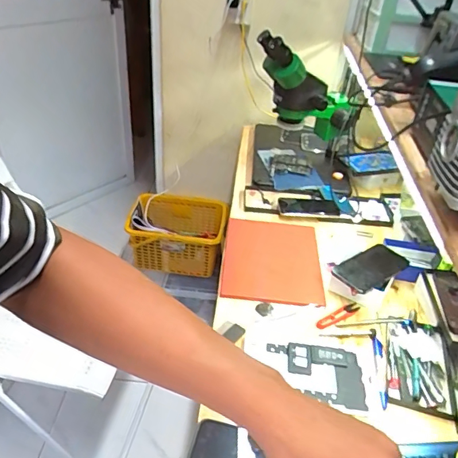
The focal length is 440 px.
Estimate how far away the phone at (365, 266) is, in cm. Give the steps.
Edges: (344, 283), (400, 255)
Real span parallel to the image plane ~ 11.8 cm
Apparent span = sqrt((400 - 344)**2 + (283 - 255)**2) = 63 px
Distance from the camera = focal length * real span / apparent span = 440 * 11.8 / 63 = 82.4 cm
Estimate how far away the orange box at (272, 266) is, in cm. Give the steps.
Edges: (221, 267), (320, 267)
Real span parallel to the image plane ~ 20.3 cm
Apparent span = 320 - 221 = 99 px
Distance from the camera = focal length * real span / apparent span = 440 * 20.3 / 99 = 90.2 cm
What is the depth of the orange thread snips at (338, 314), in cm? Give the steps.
Edges: (317, 328), (357, 305)
Real span parallel to the image plane ~ 8.3 cm
Apparent span = sqrt((357 - 317)**2 + (328 - 305)**2) = 46 px
Distance from the camera = focal length * real span / apparent span = 440 * 8.3 / 46 = 79.4 cm
